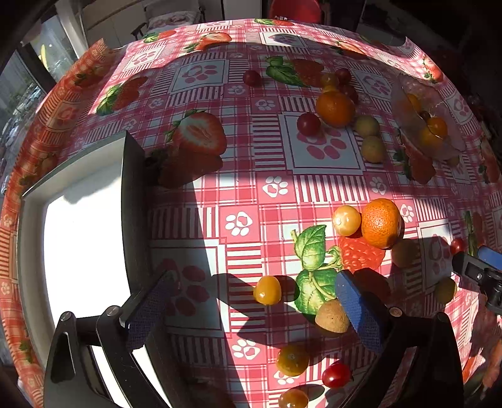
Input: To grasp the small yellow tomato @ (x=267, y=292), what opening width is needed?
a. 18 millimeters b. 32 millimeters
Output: a
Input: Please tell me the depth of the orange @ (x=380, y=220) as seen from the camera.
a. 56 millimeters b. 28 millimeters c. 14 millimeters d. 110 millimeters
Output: d
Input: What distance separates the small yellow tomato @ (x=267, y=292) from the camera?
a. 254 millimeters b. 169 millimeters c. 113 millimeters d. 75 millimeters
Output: c
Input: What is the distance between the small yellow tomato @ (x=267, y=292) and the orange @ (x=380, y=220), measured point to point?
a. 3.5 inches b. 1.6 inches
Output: a
